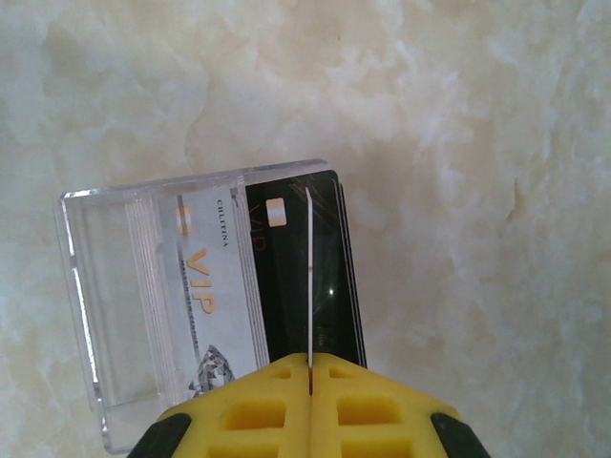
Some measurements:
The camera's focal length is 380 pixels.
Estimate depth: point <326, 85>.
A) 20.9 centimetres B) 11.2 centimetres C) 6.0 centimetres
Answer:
A)
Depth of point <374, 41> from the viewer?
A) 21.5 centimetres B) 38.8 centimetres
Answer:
A)
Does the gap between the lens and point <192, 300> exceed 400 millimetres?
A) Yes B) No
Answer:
B)
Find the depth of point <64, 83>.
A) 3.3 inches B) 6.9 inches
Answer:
B)
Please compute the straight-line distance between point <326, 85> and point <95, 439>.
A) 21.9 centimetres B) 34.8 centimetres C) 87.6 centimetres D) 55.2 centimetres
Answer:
A)
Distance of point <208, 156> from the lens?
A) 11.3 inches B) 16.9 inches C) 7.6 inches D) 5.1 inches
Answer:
C)
